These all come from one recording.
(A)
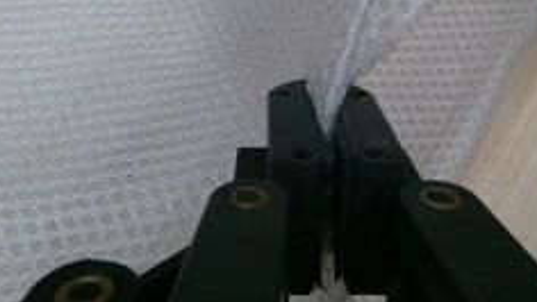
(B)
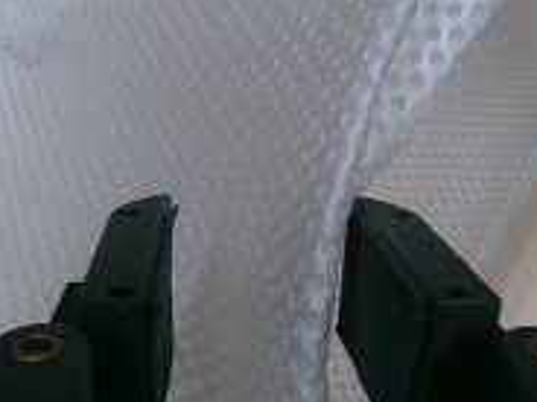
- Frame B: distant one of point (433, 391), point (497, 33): Point (497, 33).
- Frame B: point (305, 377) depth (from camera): 10 cm.
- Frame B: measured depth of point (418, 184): 21 cm.
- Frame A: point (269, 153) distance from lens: 9 cm.
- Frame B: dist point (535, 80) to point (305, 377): 18 cm.
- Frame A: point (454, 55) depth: 15 cm.
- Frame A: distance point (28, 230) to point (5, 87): 5 cm.
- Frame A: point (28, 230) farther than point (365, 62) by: 3 cm.
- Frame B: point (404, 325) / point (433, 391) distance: 1 cm.
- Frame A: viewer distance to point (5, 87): 15 cm.
